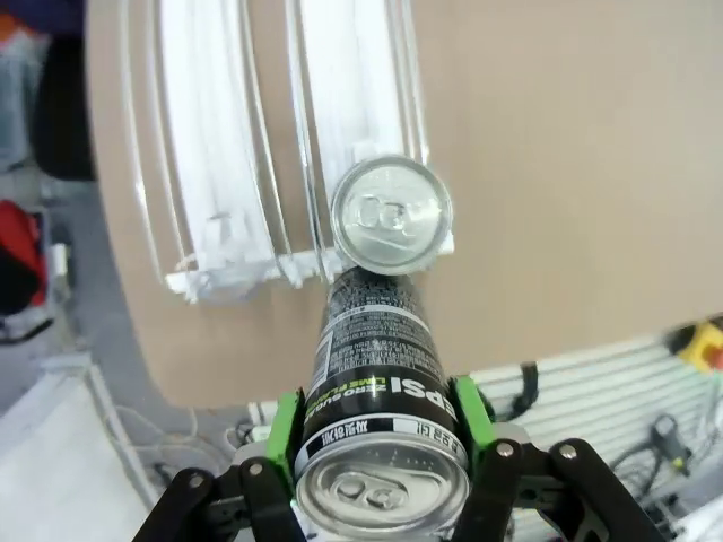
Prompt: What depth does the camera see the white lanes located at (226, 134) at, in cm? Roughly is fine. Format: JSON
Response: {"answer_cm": 29}

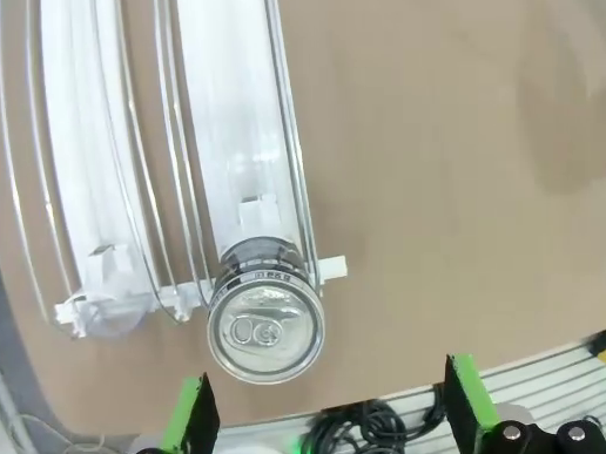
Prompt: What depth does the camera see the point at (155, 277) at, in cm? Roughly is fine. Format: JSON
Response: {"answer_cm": 32}

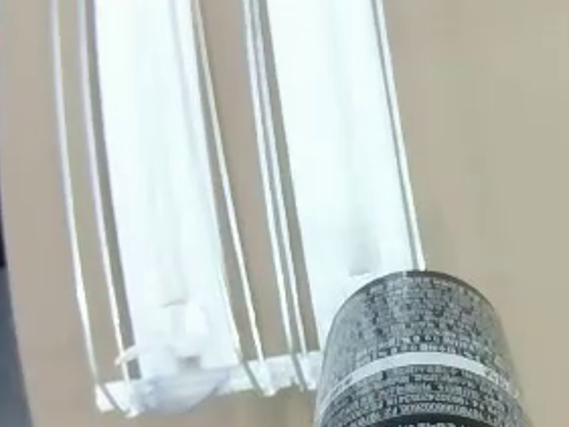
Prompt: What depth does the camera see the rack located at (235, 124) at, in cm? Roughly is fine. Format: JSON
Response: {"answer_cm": 47}

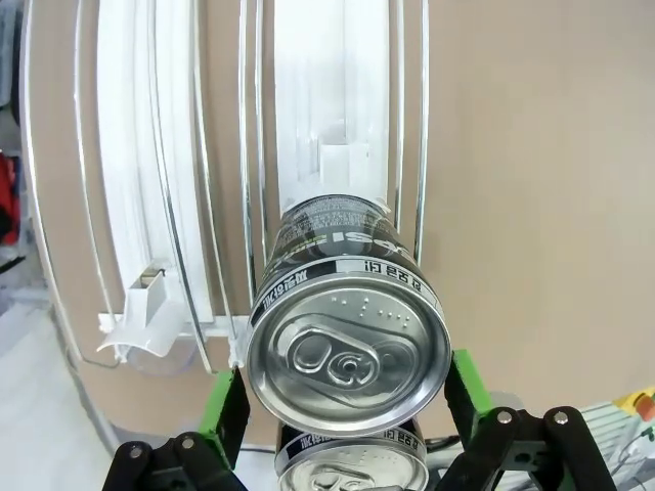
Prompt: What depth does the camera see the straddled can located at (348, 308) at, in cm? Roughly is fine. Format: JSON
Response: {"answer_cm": 9}

